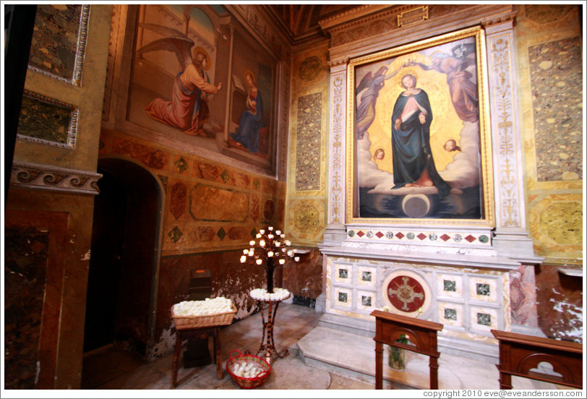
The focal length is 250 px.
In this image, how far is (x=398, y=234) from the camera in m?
5.14

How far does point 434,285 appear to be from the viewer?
12.6 feet

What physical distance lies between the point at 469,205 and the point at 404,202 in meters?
1.12

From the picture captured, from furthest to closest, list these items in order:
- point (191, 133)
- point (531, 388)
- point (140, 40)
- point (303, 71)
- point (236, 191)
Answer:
point (303, 71) > point (236, 191) > point (191, 133) > point (140, 40) > point (531, 388)

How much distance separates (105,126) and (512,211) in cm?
638

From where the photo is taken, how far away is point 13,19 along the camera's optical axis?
1400 mm

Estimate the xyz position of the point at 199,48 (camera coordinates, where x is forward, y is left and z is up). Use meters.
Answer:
(4.30, 1.62, 2.61)

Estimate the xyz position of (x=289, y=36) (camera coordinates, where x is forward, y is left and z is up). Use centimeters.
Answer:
(686, 11, 449)

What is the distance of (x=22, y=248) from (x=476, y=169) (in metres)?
6.26

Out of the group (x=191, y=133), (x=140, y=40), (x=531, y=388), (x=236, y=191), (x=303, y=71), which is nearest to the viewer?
(x=531, y=388)

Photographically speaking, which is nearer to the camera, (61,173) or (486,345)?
(61,173)

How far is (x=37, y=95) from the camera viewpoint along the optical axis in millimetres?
1977

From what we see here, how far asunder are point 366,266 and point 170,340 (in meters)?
3.27

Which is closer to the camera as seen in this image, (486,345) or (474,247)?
(486,345)

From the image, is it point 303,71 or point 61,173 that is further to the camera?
point 303,71

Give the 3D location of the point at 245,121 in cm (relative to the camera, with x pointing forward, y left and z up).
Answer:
(537, 104, 169)

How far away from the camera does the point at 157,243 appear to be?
3523 millimetres

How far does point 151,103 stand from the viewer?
3559mm

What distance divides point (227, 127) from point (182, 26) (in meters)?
1.70

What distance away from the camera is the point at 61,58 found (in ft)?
6.97

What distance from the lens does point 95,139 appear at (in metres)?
2.30

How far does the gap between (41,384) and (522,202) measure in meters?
6.57

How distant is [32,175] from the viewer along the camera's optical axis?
1.91m
